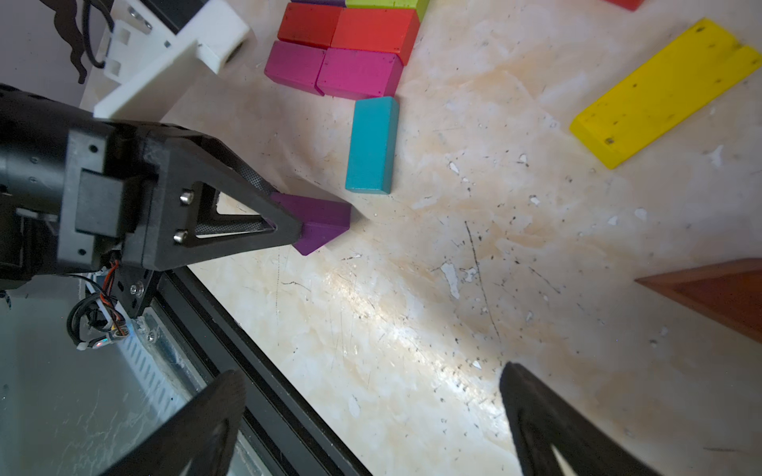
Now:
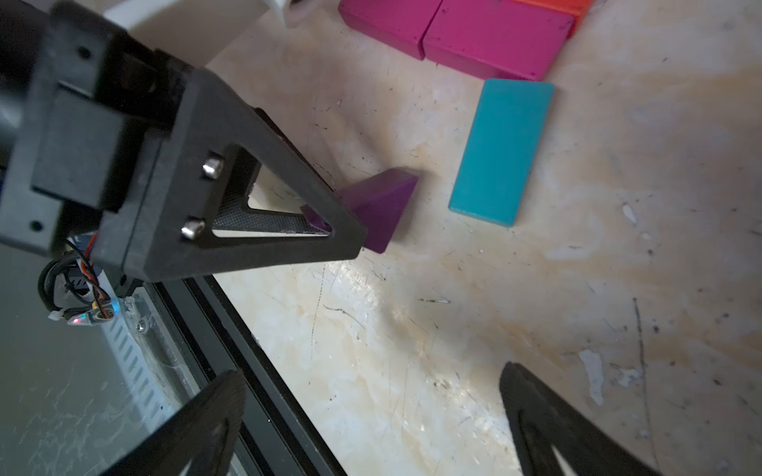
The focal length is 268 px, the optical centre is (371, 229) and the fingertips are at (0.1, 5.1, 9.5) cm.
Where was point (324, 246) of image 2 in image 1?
[271, 237]
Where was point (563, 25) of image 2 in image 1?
[391, 60]
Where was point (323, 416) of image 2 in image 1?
[290, 366]
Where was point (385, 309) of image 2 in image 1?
[321, 273]
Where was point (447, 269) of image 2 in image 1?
[356, 233]
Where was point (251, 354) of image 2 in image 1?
[235, 335]
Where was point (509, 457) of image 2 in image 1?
[411, 354]
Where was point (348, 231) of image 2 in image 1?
[286, 224]
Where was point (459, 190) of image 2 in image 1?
[349, 175]
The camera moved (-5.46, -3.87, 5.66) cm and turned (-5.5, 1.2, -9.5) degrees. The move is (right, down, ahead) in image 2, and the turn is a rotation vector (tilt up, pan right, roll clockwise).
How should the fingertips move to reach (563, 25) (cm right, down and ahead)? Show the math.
In image 1: (391, 60)
Lens distortion: small
Without the rotation = (391, 60) rotated by (5.5, -1.2, 9.5) degrees = (418, 28)
Parallax in x = 418 − 563 = -145 px
Pixels from centre = 418 − 371 = 47 px
Depth = (focal length × move right − pixels from centre × move ahead) / parallax = (268 × (-5.46) − 47 × 5.66) / (-145) = (-1463.28 − 266.02) / (-145) = -1729.3 / (-145) = 11.9 cm
Right of the camera ≈ 8.6 cm
Down from the camera ≈ -8.4 cm
Offset = (right, down, depth) − fingertips = (8.6, -8.4, 11.9) − (0.1, 5.1, 9.5) = (8.5, -13.5, 2.4) cm
If I closed now, would that point be between the fingertips? no
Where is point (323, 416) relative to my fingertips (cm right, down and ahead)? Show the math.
In image 1: (290, 366)
Lens distortion: small
Without the rotation = (290, 366) rotated by (5.5, -1.2, 9.5) degrees = (268, 321)
Parallax in y = 321 − 416 = -95 px
Pixels from centre = 321 − 229 = 92 px
Depth = (focal length × move down − pixels from centre × move ahead) / parallax = (268 × (-3.87) − 92 × 5.66) / (-95) = (-1037.16 − 520.72) / (-95) = -1557.88 / (-95) = 16.4 cm
Right of the camera ≈ -2.9 cm
Down from the camera ≈ 10.7 cm
Offset = (right, down, depth) − fingertips = (-2.9, 10.7, 16.4) − (0.1, 5.1, 9.5) = (-3.0, 5.6, 6.9) cm
If I closed now, would that point be between the fingertips? no
